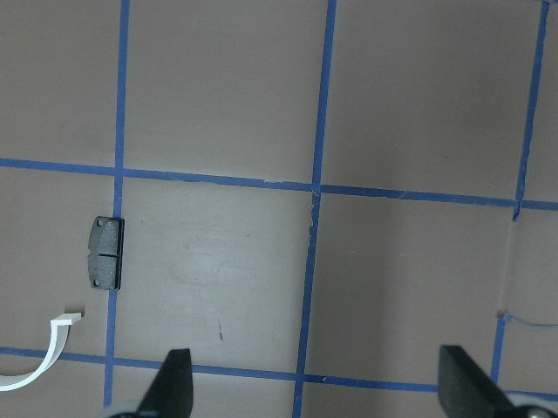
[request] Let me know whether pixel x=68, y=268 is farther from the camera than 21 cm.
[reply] Yep.
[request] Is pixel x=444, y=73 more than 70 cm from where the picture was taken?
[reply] Nope.
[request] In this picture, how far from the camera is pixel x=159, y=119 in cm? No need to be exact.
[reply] About 48 cm.
